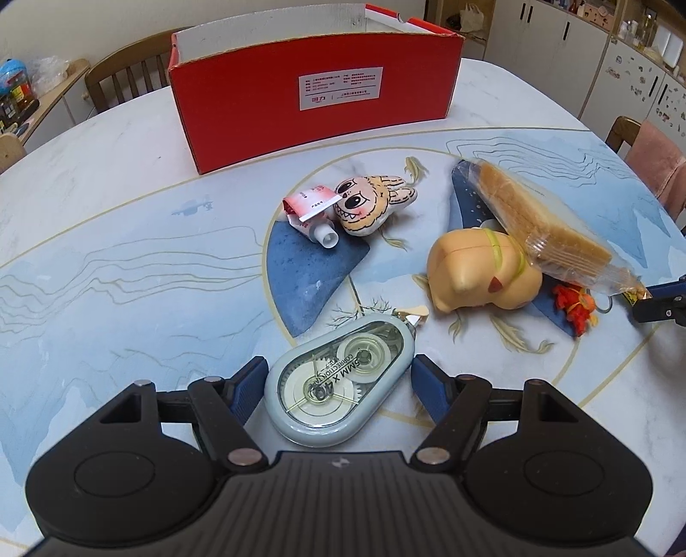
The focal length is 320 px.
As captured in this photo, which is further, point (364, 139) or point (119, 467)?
point (364, 139)

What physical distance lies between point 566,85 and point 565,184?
2.085 metres

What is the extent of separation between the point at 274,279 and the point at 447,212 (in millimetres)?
145

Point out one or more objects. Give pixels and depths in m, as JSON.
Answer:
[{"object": "small red-white tube", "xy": [311, 212], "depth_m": 0.199}, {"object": "grey correction tape dispenser", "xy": [341, 379], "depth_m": 0.140}, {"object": "tan squishy toy", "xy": [480, 270], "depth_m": 0.161}, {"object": "red cardboard box", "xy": [317, 90], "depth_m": 0.245}]

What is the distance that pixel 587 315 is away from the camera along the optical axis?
17.9 cm

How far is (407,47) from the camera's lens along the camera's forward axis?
0.232m

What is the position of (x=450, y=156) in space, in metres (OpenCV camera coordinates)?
(0.111, -0.128, 0.288)

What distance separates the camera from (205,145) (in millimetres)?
244

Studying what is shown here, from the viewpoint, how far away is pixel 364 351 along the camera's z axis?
5.86 inches

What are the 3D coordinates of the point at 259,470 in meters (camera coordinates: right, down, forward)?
(-0.017, 0.039, 0.058)

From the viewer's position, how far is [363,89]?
0.859 feet

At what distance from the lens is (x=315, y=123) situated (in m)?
0.276

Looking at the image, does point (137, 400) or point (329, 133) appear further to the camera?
point (329, 133)

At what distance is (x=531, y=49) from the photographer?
59.01 inches

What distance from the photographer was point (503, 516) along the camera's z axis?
0.039 metres

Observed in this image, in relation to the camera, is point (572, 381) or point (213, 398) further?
point (572, 381)

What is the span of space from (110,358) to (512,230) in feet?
0.882

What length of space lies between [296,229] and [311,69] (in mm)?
141
